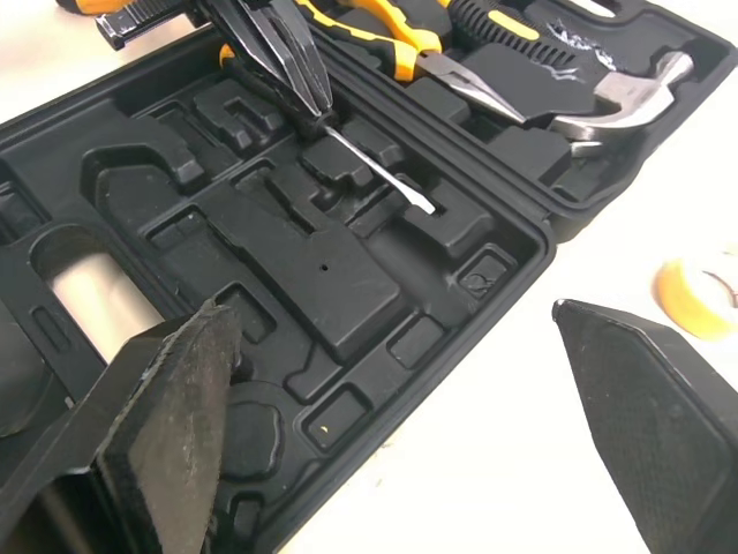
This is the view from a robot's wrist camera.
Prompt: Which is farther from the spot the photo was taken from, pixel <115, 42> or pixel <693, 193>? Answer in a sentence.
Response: It would be pixel <693, 193>.

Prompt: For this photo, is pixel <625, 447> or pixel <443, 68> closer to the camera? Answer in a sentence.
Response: Pixel <625, 447> is closer.

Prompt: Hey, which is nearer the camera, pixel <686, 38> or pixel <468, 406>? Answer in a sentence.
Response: Pixel <468, 406> is in front.

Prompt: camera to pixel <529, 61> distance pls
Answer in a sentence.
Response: The depth is 26.2 cm.

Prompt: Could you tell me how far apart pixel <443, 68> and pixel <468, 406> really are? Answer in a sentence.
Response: It's about 18.3 cm.

